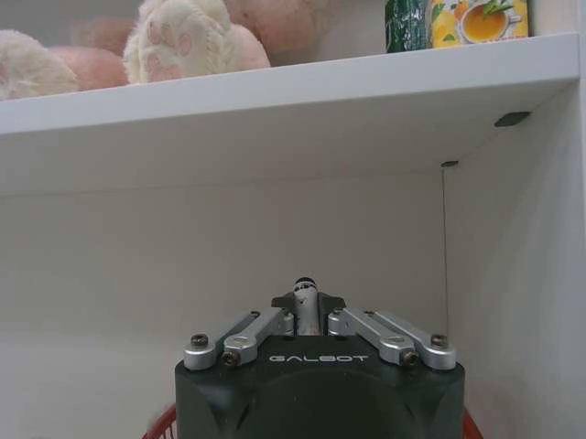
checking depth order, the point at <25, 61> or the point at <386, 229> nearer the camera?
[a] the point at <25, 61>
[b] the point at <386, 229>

[a]

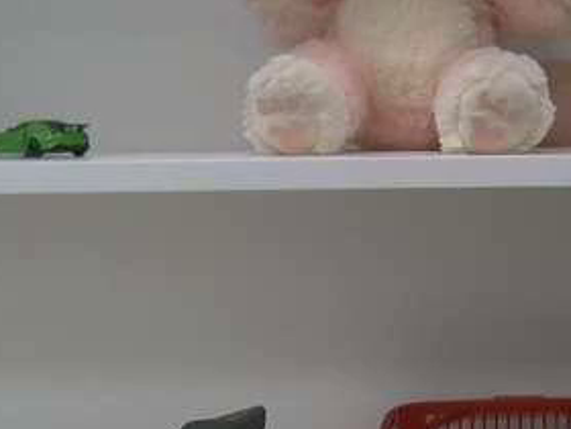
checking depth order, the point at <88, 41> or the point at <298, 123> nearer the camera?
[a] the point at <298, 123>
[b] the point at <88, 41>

[a]

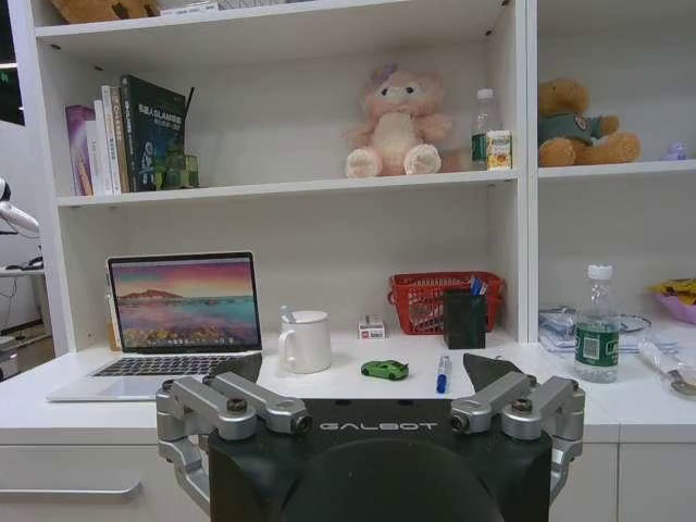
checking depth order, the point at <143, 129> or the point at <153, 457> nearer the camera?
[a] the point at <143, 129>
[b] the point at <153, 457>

[b]

